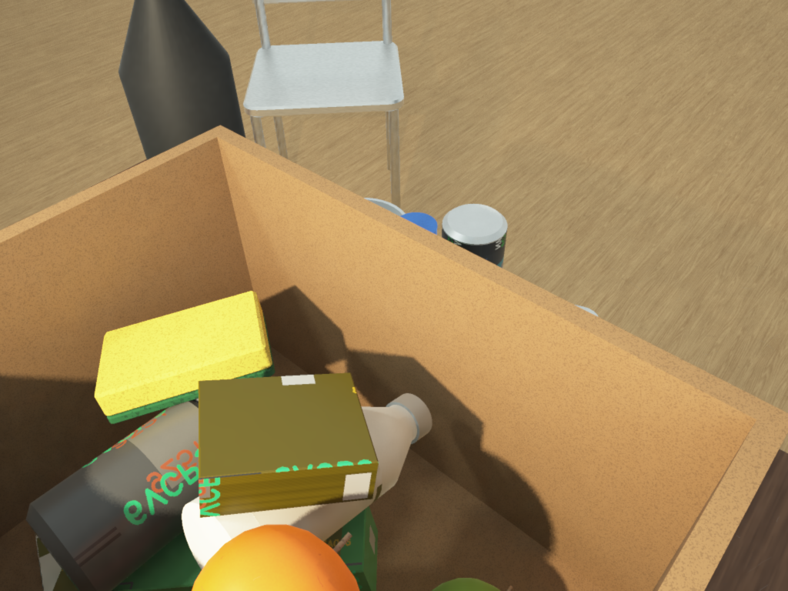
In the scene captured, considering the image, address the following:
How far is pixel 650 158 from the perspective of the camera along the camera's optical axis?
7.744 feet

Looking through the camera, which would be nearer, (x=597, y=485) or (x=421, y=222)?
(x=597, y=485)

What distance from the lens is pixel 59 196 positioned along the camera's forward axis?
2268 mm

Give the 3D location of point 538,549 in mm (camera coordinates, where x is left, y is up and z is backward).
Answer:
(-103, -180, -460)

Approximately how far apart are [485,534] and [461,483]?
4.2 cm

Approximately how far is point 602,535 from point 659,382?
148 millimetres

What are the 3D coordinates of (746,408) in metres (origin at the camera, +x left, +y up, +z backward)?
(-0.153, -0.049, -0.281)

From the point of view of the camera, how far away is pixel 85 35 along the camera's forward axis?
10.912 ft

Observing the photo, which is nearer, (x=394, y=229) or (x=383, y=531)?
(x=394, y=229)

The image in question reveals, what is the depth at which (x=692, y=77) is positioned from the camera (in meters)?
2.825

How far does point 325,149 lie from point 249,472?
7.414ft

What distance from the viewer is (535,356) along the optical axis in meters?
0.354

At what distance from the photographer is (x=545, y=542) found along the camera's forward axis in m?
0.457

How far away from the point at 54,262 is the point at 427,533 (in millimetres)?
314

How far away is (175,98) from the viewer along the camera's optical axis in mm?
499

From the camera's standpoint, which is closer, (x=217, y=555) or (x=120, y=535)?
(x=217, y=555)

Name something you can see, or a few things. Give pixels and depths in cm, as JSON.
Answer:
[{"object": "jar", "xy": [122, 502], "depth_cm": 35.3}, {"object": "box", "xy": [282, 444], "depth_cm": 31.3}]

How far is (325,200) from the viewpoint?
411 millimetres
